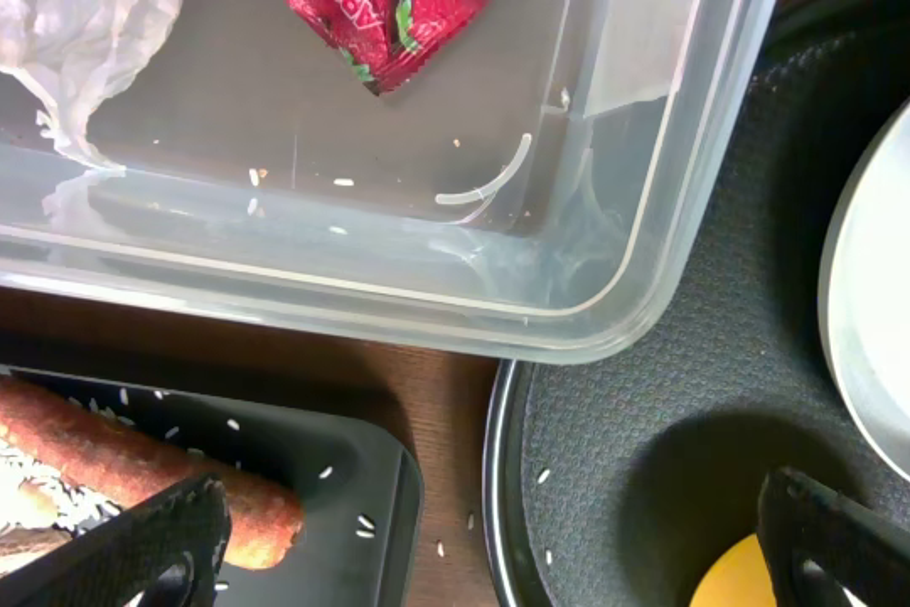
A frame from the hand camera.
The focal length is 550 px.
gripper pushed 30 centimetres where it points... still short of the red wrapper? No
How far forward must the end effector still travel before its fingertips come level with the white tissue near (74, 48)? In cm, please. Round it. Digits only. 10
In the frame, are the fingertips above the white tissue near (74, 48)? No
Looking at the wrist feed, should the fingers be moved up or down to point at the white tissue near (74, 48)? up
